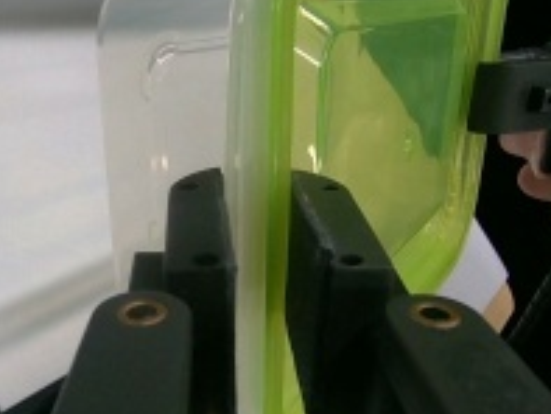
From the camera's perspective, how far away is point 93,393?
0.196 feet

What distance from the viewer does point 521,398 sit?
0.209 ft

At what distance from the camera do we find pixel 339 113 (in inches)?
7.56

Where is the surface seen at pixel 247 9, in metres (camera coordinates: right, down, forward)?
(-0.005, -0.032, 0.100)

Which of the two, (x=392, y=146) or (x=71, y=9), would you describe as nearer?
(x=392, y=146)

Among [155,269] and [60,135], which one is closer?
[155,269]

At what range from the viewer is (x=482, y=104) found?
0.704 ft

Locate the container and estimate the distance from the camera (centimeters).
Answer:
(362, 71), 19.1 centimeters

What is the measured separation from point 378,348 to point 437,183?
148 millimetres

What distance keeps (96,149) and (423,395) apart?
0.772 ft

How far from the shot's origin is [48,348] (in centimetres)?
20.9

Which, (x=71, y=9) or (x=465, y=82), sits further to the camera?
(x=71, y=9)

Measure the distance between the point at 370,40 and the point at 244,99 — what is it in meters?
0.097

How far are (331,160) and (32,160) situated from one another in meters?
0.128

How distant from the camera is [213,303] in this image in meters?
0.083

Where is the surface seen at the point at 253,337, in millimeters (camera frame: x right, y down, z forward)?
(-4, 25, 115)

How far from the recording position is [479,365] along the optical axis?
69mm

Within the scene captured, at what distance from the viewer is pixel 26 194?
23.4 cm
